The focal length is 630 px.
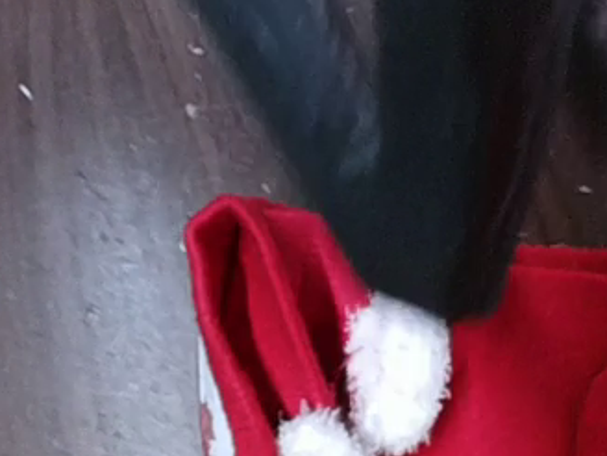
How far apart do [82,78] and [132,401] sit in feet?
0.258

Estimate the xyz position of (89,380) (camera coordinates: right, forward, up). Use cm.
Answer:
(-4.1, 11.6, -3.0)

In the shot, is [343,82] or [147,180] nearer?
[343,82]

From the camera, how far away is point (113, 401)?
4.47 inches

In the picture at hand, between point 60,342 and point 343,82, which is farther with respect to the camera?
point 60,342

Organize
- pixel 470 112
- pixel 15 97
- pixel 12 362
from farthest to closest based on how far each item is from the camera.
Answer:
pixel 15 97 > pixel 12 362 > pixel 470 112

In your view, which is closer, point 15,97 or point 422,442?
point 422,442

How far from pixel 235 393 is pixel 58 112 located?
0.290 feet

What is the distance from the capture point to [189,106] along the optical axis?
0.136 metres

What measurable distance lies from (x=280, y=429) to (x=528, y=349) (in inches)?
1.70

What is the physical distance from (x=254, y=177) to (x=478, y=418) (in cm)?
6.5

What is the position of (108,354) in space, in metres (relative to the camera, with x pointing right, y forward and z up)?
(-0.038, 0.117, -0.025)

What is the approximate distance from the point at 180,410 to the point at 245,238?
0.039m

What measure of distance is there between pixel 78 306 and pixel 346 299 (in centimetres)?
5.8

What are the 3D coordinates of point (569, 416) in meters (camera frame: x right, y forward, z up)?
(0.044, 0.096, -0.032)

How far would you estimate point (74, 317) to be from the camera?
0.121m

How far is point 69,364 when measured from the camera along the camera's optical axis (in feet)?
0.385

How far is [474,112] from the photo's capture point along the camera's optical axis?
0.132 ft

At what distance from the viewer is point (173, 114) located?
0.447ft

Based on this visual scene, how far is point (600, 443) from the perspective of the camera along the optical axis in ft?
0.303

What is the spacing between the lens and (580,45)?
0.431 feet

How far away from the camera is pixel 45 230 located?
12.9 cm

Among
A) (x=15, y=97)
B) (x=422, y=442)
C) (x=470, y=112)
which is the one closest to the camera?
(x=470, y=112)
